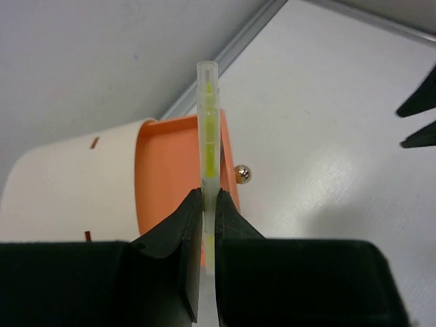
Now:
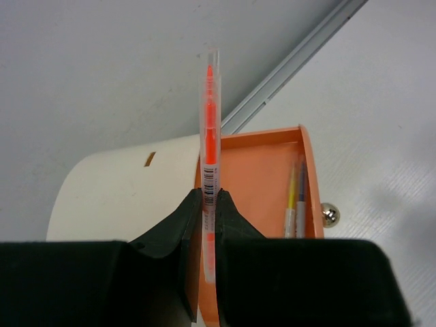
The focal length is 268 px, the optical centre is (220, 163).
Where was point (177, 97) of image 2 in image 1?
[117, 94]
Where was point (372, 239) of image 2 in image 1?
[293, 203]
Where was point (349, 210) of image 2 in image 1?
[274, 182]
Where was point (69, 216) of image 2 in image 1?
[20, 199]
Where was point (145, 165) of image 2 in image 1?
[91, 147]
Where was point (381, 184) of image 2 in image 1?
[298, 159]
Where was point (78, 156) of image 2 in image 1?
[19, 153]
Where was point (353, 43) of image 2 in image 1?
[271, 44]
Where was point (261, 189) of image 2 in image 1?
[194, 163]
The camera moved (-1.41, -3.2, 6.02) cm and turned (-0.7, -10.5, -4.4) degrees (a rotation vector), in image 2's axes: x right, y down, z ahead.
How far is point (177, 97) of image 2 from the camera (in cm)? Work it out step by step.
Match in image 1: (117, 94)
Lens distortion: small
Corrected for the turn = (117, 94) rotated by (0.7, 10.5, 4.4) degrees = (175, 88)
Disparity in y = 88 - 97 = -9 px, too small to triangulate
Depth ≈ 47.8 cm
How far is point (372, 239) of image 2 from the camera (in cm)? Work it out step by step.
Match in image 1: (293, 203)
Lens distortion: small
Corrected for the turn = (293, 203) rotated by (0.7, 10.5, 4.4) degrees = (345, 210)
Disparity in y = 210 - 239 = -29 px
Pixels from centre = 210 - 163 = 47 px
Depth = (focal length · move down - pixels from centre · move ahead) / disparity = (268 · (-3.2) - 47 · 6.02) / (-29) = (-857.6 - 282.94) / (-29) = -1140.54 / (-29) = 39.3 cm
